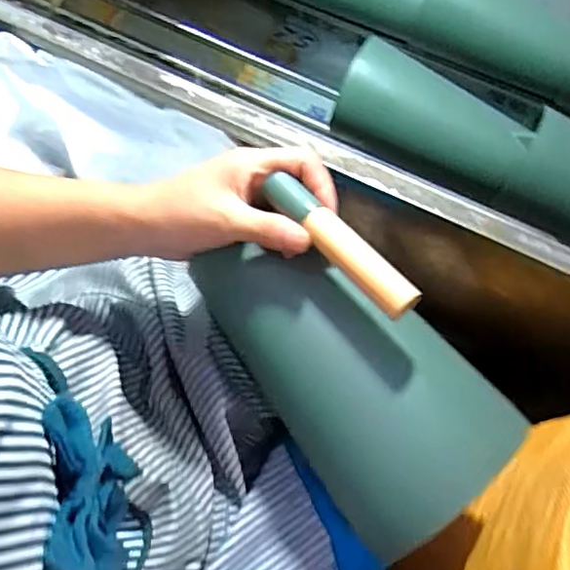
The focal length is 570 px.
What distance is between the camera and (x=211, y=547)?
0.412 m

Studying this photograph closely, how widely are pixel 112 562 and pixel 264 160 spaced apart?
0.762ft

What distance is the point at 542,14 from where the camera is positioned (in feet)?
2.618

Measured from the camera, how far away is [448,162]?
0.702m

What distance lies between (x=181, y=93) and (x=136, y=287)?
1.097ft

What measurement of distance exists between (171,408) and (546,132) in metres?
0.522

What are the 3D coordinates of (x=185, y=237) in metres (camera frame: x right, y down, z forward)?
(-0.062, -0.031, 0.366)

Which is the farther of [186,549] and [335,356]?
[186,549]

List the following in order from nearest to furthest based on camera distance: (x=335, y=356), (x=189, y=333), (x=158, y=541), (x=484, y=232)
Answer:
(x=335, y=356) < (x=158, y=541) < (x=189, y=333) < (x=484, y=232)

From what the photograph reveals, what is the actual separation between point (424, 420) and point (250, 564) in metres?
0.177

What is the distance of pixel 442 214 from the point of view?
0.633 meters

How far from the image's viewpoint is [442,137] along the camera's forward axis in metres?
0.698

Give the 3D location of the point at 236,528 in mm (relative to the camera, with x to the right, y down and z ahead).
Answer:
(-33, 172, 419)

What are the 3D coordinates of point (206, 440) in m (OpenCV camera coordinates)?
(-0.057, 0.115, 0.439)

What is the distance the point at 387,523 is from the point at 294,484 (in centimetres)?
11.0

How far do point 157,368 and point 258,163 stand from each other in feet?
0.603

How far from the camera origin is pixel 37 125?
2.984 ft

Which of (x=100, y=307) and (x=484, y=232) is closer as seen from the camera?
(x=100, y=307)

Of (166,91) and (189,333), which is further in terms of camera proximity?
(166,91)

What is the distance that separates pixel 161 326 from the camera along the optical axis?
455 millimetres

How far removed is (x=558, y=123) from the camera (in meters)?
0.640

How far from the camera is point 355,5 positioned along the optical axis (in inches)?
35.25

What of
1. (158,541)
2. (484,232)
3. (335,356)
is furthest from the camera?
(484,232)
